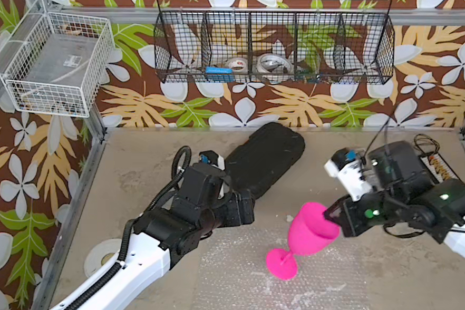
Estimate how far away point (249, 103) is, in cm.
119.5
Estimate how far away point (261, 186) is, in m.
1.032
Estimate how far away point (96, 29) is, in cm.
95.4
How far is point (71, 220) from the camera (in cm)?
107.9
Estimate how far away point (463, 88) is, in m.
1.160
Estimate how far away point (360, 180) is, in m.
0.669
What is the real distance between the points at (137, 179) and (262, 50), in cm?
50.5
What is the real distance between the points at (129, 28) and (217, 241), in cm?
59.0
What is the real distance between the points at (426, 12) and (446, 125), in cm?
44.2
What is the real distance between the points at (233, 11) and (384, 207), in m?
0.602
